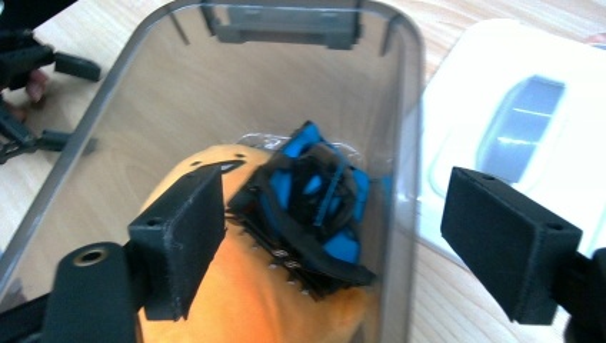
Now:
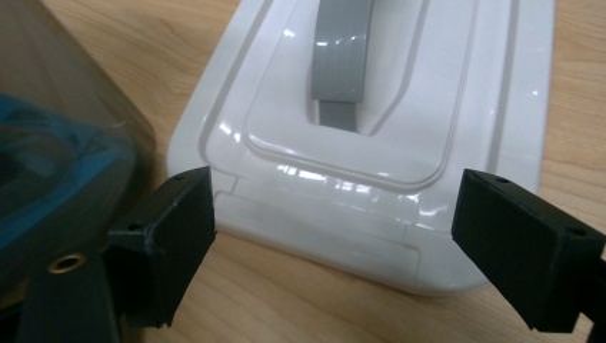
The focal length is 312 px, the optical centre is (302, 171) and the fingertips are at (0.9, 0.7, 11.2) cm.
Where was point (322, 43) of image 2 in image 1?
[500, 138]
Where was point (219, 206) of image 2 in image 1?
[418, 222]
